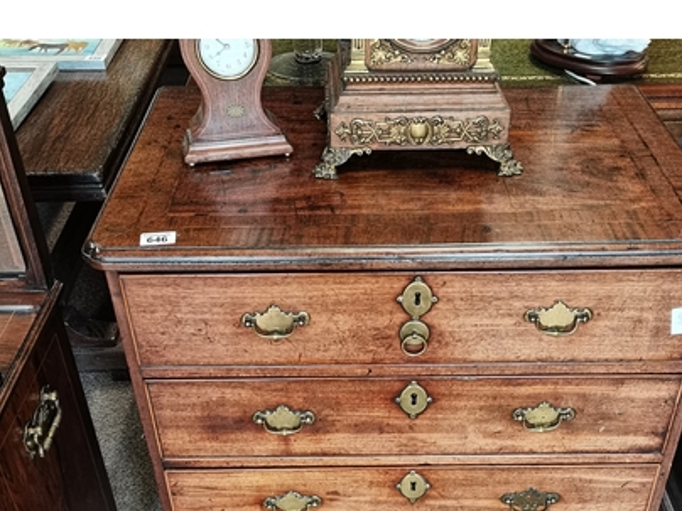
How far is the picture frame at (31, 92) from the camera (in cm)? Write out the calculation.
Edge pixels: (55, 63), (11, 123)
Actual span ≈ 19.7 cm
Apparent span = √((55 - 11)² + (123 - 63)²) = 74 px
Focal length ≈ 860 px
Depth = focal length × actual span / apparent span = 860 × 19.7 / 74 = 228.9 cm
